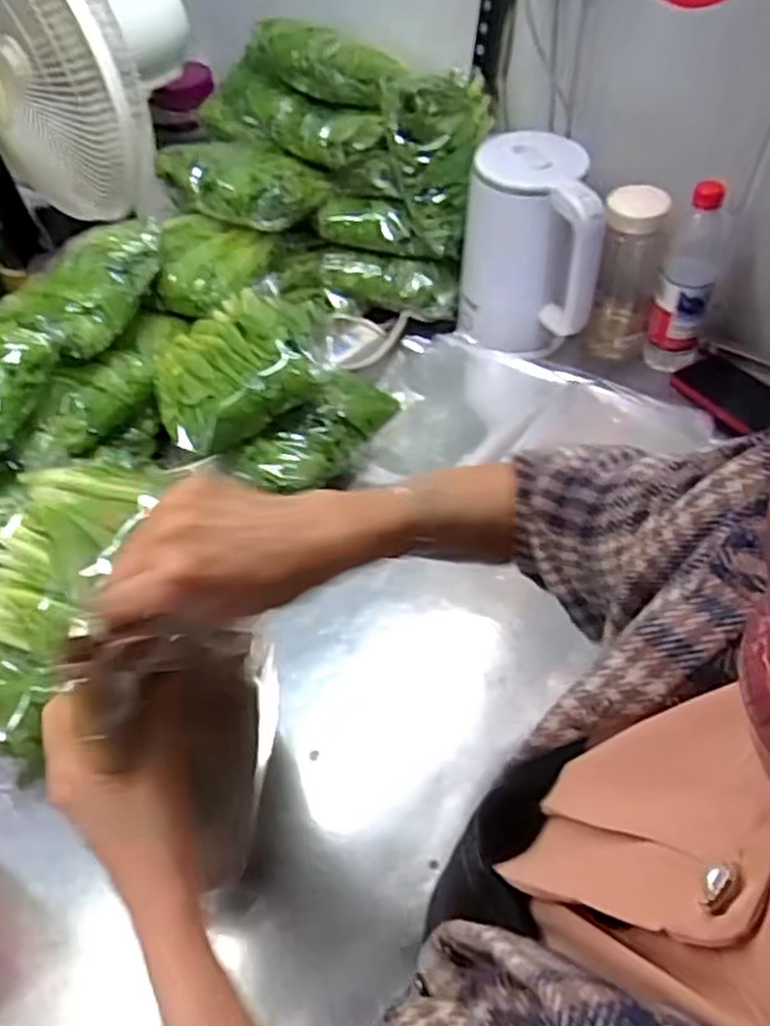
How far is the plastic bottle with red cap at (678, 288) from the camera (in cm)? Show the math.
Endpoints: (717, 180), (661, 371)
Physical span ≈ 22.8 cm
Apparent span = √((717 - 661)² + (371 - 180)²) = 199 px
Focal length ≈ 760 px
Depth = focal length · physical span / apparent span = 760 · 22.8 / 199 = 87.1 cm
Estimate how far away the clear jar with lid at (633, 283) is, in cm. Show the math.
Endpoints: (642, 184), (612, 361)
Physical span ≈ 21.3 cm
Apparent span = √((642 - 612)² + (361 - 184)²) = 180 px
Depth = focal length · physical span / apparent span = 760 · 21.3 / 180 = 89.9 cm
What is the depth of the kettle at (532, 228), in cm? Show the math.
Endpoints: (545, 131), (520, 354)
Physical span ≈ 26.7 cm
Apparent span = √((545 - 520)² + (354 - 131)²) = 224 px
Depth = focal length · physical span / apparent span = 760 · 26.7 / 224 = 90.6 cm
